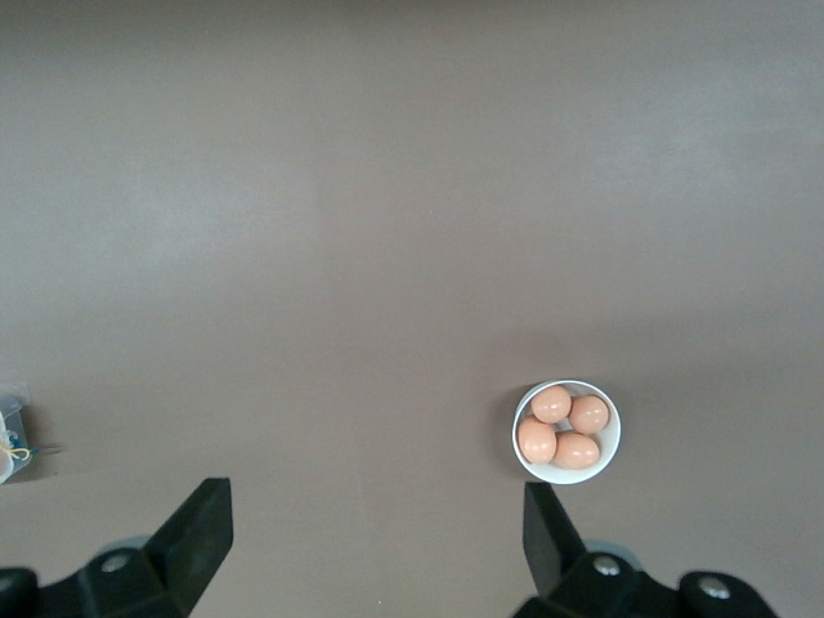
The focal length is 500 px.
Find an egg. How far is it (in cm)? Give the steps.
Pixel: (536, 437)
Opposite edges: (536, 419), (536, 462)
Size in pixels = 462 - 419 = 43 px
Actual size ≈ 4.7 cm
Distance = focal length * actual size / size in pixels = 500 * 4.7 / 43 = 54.7 cm
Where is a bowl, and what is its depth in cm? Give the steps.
Pixel: (608, 438)
Opposite edges: (566, 380), (566, 483)
Size in pixels = 483 - 380 = 103 px
Actual size ≈ 11.4 cm
Distance = focal length * actual size / size in pixels = 500 * 11.4 / 103 = 55.3 cm
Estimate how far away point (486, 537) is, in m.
0.60
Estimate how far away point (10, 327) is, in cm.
57.6
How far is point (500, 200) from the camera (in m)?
0.56
